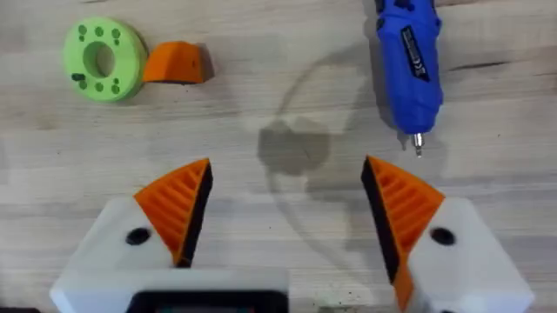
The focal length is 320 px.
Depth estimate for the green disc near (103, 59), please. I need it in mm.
358 mm
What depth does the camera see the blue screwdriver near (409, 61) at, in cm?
27.6 cm
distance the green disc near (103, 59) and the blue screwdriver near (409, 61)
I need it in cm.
32.4 cm
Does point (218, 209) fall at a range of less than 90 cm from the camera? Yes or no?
yes
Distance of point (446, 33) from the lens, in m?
0.307 m
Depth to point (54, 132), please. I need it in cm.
38.6 cm
